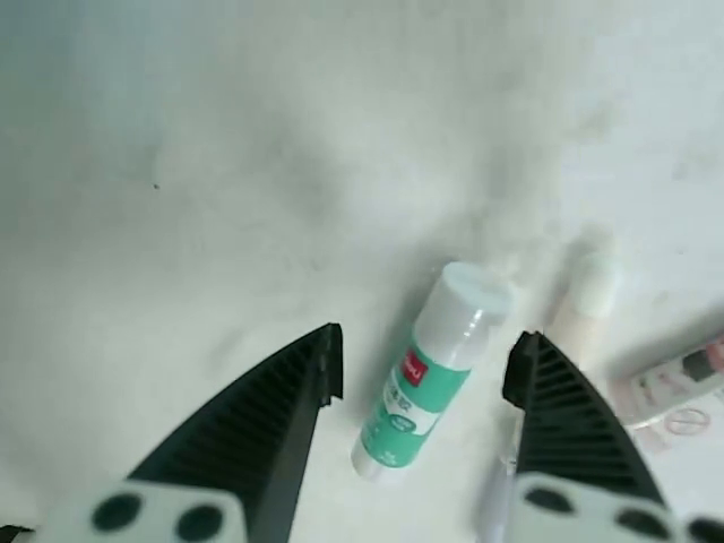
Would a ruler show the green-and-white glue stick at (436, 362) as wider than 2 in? no
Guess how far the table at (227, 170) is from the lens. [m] 0.143 m
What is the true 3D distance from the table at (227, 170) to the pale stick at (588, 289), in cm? 10.9 cm
